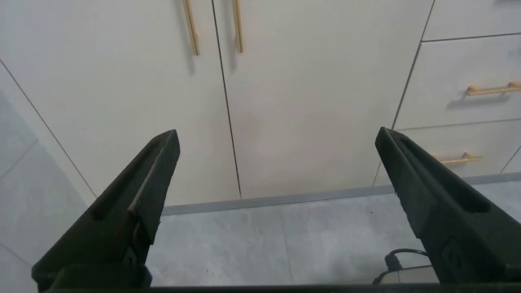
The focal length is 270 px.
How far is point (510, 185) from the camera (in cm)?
96.5
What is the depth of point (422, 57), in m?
0.56
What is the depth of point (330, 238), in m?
0.80
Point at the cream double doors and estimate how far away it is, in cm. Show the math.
Pixel: (317, 98)
Endpoints: (32, 102), (398, 102)
Apparent span = 398 − 32 = 366 px
Actual span ≈ 79.1 cm
Distance = focal length × actual span ÷ apparent span = 270 × 79.1 ÷ 366 = 58.4 cm
